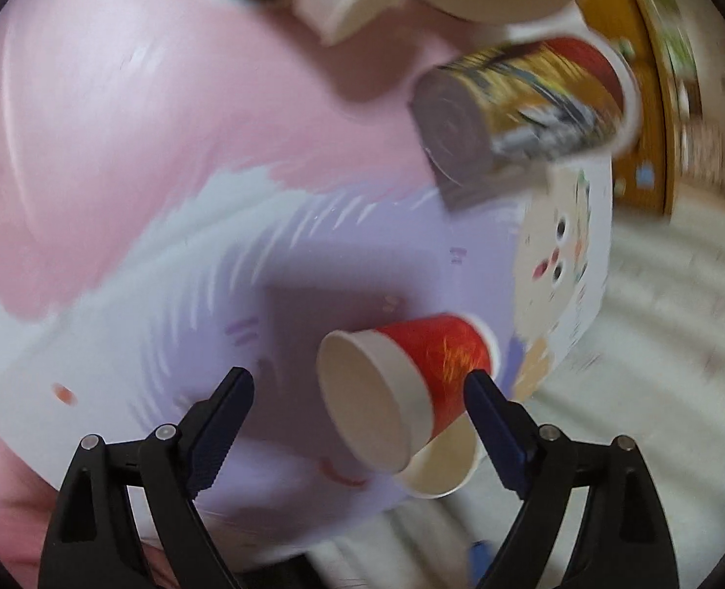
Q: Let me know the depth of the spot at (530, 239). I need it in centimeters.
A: 18.5 centimeters
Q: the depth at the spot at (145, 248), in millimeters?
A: 83 millimeters
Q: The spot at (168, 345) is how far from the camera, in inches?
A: 3.9 inches
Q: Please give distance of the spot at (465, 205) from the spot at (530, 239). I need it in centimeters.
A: 7.7 centimeters
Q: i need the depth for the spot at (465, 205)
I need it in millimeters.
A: 144 millimeters
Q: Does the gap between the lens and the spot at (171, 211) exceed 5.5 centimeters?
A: yes
